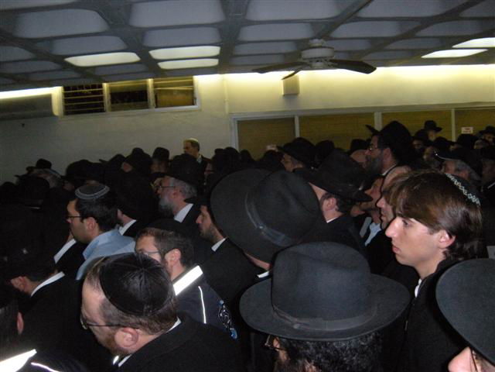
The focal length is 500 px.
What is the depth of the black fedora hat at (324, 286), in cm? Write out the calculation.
Opposite edges: (239, 300), (409, 299)
Physical size ≈ 35.0 cm
Size in pixels = √((409 - 239)² + (300 - 299)²) = 170 px
Distance from the camera = focal length × physical size / size in pixels = 500 × 35.0 / 170 = 102.9 cm
